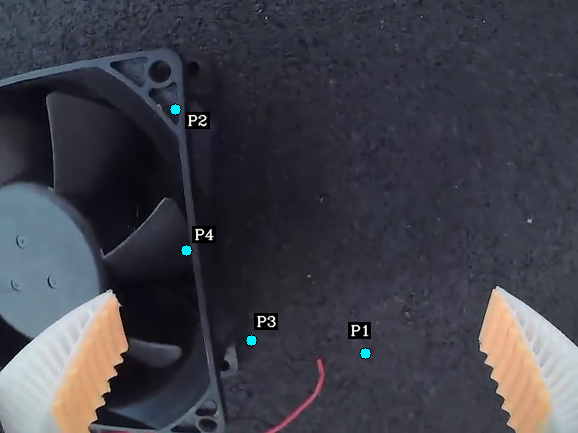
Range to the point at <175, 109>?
92 mm
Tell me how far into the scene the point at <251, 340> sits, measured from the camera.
142 mm
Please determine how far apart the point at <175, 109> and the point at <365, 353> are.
90 mm
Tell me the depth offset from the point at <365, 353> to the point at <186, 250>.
-32 mm
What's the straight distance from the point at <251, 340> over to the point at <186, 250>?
43 mm
